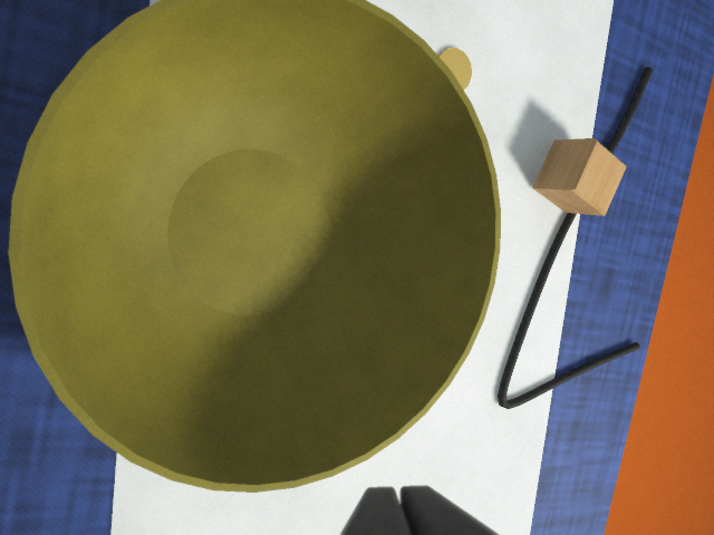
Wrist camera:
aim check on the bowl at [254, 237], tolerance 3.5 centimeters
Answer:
no
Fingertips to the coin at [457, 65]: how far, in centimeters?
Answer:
25.4 centimeters, roughly.
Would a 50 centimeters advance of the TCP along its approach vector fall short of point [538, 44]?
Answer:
no
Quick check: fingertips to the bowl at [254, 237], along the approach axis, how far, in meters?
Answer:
0.173 meters along the approach axis.
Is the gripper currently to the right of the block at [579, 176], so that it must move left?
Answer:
no
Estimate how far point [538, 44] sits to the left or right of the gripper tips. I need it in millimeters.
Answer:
Should be 105 millimeters right.
